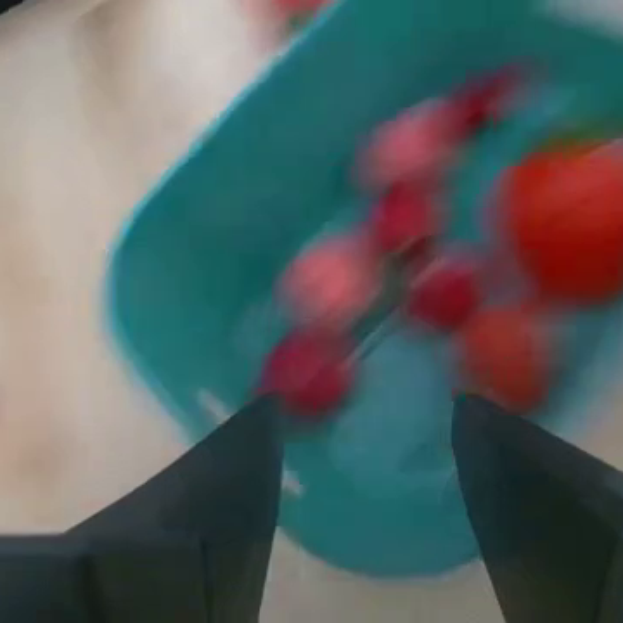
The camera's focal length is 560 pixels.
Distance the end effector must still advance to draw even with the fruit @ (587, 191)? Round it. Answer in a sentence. The fruit @ (587, 191) lies ahead of the gripper tips, along the gripper axis, by 2in.
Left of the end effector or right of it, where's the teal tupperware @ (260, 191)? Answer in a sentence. To center on the teal tupperware @ (260, 191), the arm must translate left.
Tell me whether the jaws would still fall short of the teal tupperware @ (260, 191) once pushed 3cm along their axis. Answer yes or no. yes
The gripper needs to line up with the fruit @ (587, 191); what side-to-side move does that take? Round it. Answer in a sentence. The TCP must translate sideways to align with the fruit @ (587, 191), by 2in to the right.
